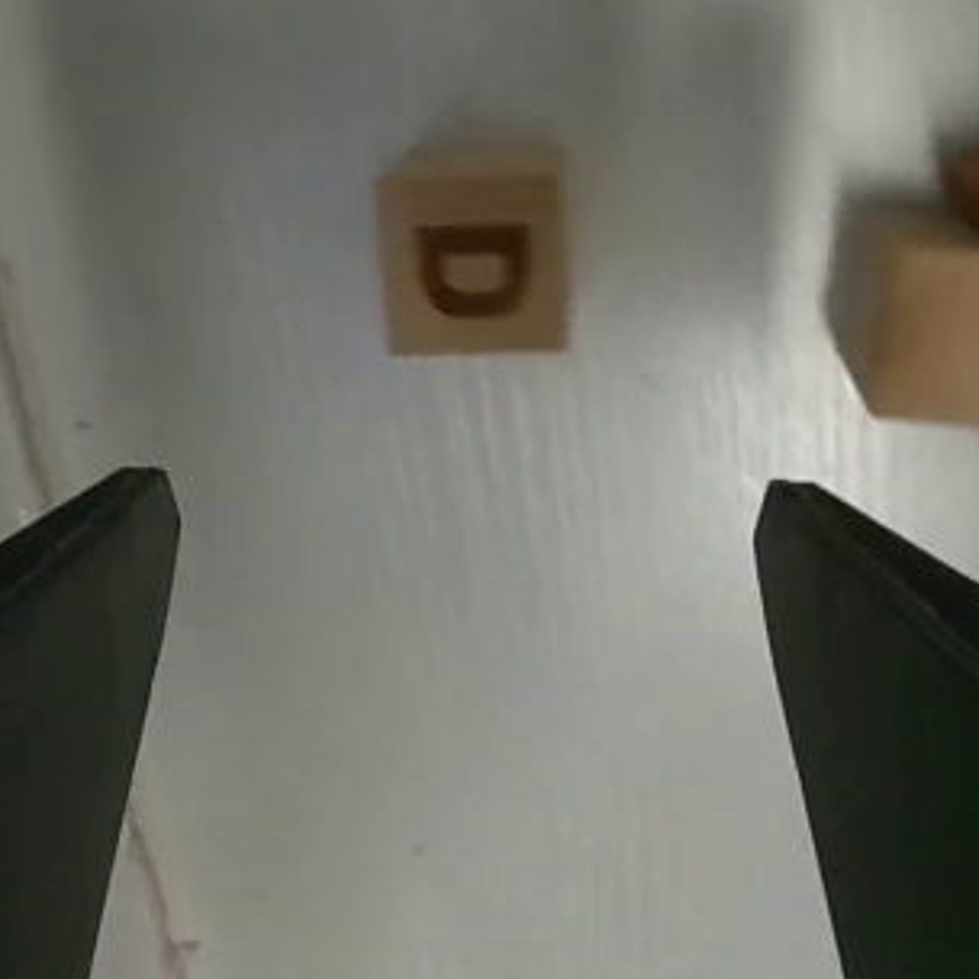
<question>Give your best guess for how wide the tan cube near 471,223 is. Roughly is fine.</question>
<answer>I'd say 1 in.</answer>
